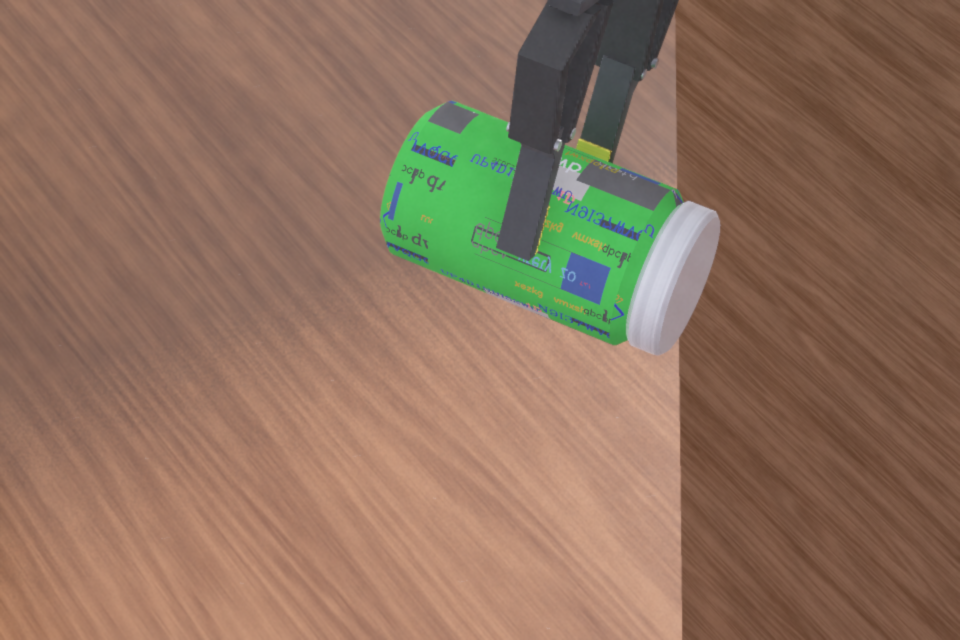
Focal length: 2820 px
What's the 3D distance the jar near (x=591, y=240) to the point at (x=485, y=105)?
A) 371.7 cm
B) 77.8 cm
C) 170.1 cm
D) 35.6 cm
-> C
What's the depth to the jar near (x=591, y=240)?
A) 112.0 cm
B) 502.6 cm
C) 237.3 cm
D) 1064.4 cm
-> A
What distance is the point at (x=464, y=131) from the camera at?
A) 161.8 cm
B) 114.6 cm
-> B
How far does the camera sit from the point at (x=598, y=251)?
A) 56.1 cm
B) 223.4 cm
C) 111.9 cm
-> C
